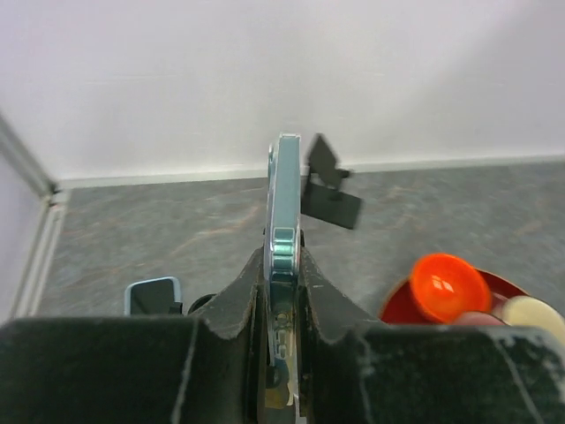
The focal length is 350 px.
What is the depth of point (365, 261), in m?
0.587
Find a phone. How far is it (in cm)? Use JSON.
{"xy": [150, 296], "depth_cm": 51.9}
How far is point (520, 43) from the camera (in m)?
0.549
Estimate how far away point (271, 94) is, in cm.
57.0
